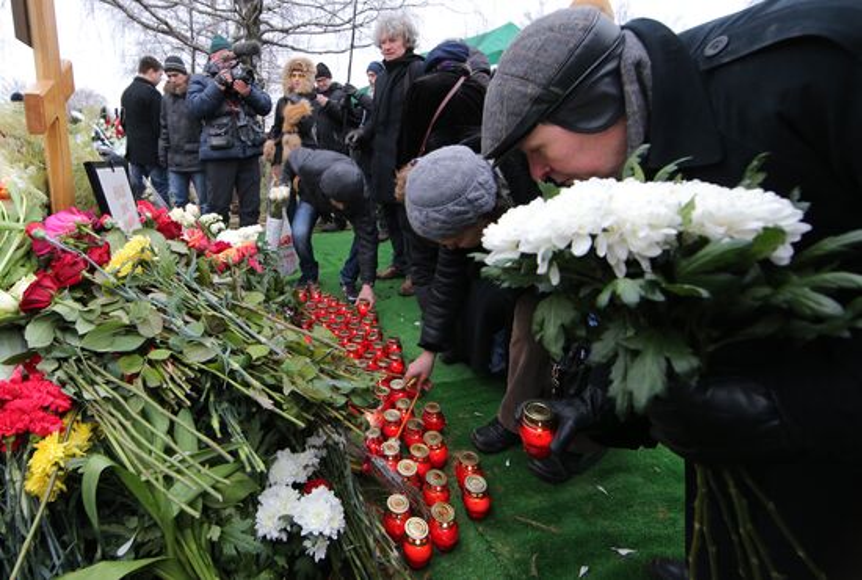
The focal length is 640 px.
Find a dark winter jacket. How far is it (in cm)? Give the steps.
Location: (389, 123)
Edges: (376, 199), (405, 54)
Span in pixels = sqrt((405 - 376)^2 + (199 - 54)^2) = 148 px
Physical span: about 87.5 cm
Distance from the camera = focal length * physical span / span in pixels = 640 * 87.5 / 148 = 378.4 cm
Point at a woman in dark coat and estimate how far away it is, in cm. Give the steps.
Location: (389, 126)
Edges: (386, 276), (392, 16)
Span in pixels = sqrt((392 - 386)^2 + (276 - 16)^2) = 260 px
Physical span: about 152.0 cm
Distance from the camera = focal length * physical span / span in pixels = 640 * 152.0 / 260 = 374.2 cm
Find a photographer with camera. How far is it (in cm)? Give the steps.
Location: (231, 127)
Edges: (221, 36), (240, 226)
Span in pixels = sqrt((240 - 221)^2 + (226 - 36)^2) = 191 px
Physical span: about 130.1 cm
Distance from the camera = focal length * physical span / span in pixels = 640 * 130.1 / 191 = 435.9 cm
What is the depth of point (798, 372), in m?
1.136
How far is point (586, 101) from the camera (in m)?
1.327
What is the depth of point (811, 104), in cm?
114.2
